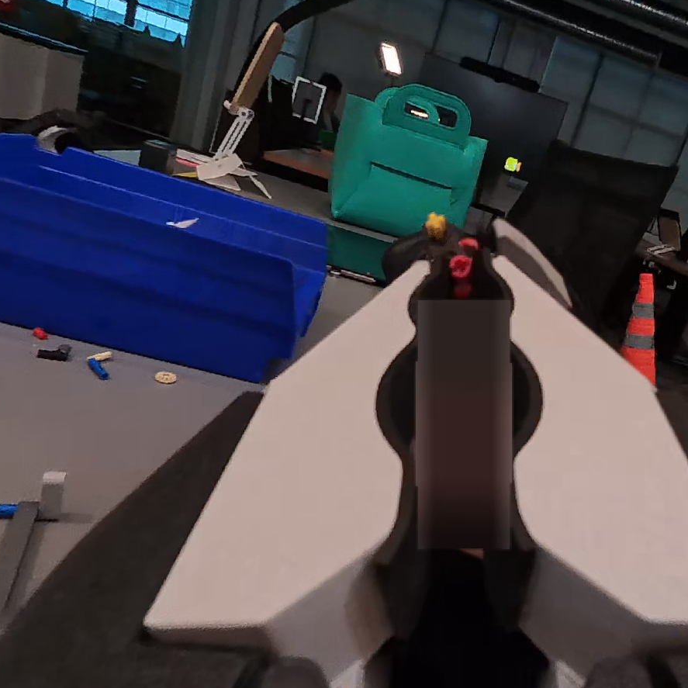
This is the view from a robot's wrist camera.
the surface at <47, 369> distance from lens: 44.2 cm.
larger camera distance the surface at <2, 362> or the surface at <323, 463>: The surface at <2, 362>.
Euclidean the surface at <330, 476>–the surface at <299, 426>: 1.1 cm.
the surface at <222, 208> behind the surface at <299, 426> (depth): 55.4 cm.
